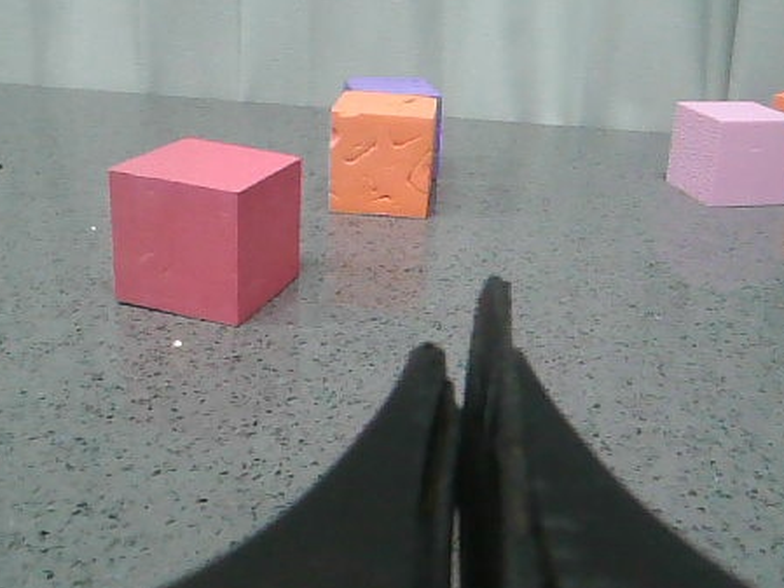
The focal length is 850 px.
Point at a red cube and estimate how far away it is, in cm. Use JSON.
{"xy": [205, 211], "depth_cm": 35.2}
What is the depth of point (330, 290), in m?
0.41
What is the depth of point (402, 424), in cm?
9.5
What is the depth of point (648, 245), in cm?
49.9
